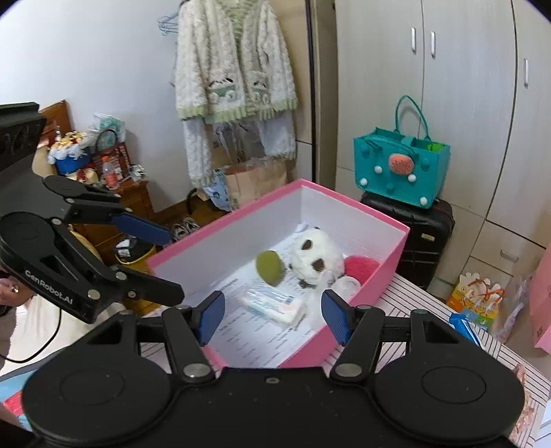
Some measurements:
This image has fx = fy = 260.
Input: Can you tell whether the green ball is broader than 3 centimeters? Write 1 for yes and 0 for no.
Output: 1
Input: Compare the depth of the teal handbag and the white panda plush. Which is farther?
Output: From the camera's viewpoint, the farther of the teal handbag and the white panda plush is the teal handbag.
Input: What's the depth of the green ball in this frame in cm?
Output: From the look of it, the green ball is 39.1 centimeters from the camera.
